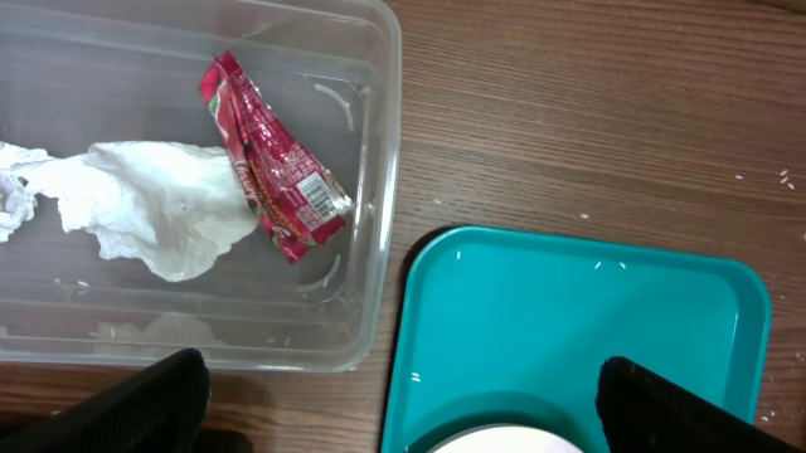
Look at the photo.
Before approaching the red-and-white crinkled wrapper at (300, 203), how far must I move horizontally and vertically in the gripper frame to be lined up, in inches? 2.8 inches to the left; 1.4 inches down.
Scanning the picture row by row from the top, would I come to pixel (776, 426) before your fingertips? No.
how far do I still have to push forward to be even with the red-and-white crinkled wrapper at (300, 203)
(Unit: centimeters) Roughly 18.7 centimeters.
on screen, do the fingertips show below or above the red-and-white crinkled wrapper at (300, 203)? Below.
